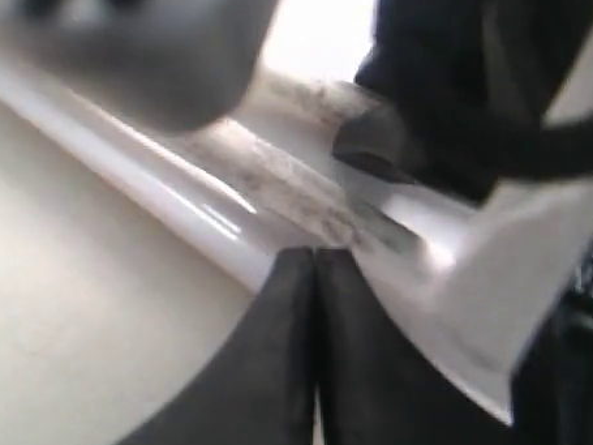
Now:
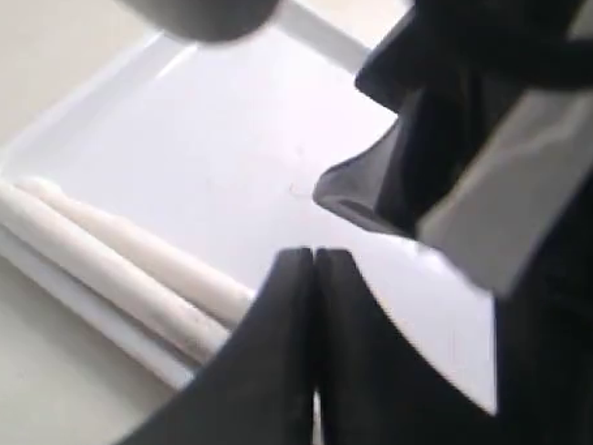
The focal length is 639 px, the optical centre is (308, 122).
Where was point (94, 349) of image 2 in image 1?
[66, 172]
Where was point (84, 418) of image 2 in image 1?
[48, 265]
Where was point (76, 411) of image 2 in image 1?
[36, 255]
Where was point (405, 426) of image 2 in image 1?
on the gripper
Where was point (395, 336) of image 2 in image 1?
on the gripper
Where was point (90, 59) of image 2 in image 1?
out of view
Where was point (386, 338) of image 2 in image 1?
on the gripper
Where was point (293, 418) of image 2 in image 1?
on the gripper
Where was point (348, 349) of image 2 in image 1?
on the gripper
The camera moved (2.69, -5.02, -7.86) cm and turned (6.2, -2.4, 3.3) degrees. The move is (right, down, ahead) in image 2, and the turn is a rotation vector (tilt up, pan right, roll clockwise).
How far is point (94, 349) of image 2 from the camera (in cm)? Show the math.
Match in image 1: (66, 172)
Lens distortion: small
With the camera's turn undone = (66, 172) rotated by (-6.2, 2.4, -3.3) degrees = (98, 254)
Disparity in y = 254 - 349 = -95 px
Pixels from centre = 254 - 122 = 132 px
Depth = (focal length × move down - pixels from centre × move ahead) / disparity = (639 × (-5.02) - 132 × (-7.86)) / (-95) = (-3207.78 - (-1037.52)) / (-95) = -2170.26 / (-95) = 22.8 cm
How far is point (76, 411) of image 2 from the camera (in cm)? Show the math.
Match in image 1: (36, 255)
Lens distortion: small
With the camera's turn undone = (36, 255) rotated by (-6.2, 2.4, -3.3) degrees = (70, 341)
Disparity in y = 341 - 411 = -70 px
Pixels from centre = 341 - 122 = 219 px
Depth = (focal length × move down - pixels from centre × move ahead) / disparity = (639 × (-5.02) - 219 × (-7.86)) / (-70) = (-3207.78 - (-1721.34)) / (-70) = -1486.44 / (-70) = 21.2 cm
